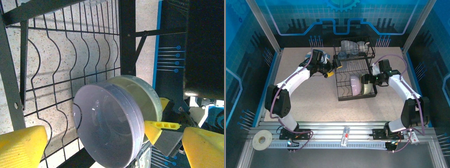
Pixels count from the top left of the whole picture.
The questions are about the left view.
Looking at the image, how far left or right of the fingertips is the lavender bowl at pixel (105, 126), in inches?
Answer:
0.7in to the left.
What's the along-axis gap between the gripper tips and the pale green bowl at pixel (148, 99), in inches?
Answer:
6.0in.
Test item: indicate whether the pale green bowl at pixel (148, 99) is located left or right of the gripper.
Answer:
Right.
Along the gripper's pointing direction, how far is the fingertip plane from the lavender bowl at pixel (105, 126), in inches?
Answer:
6.1in.
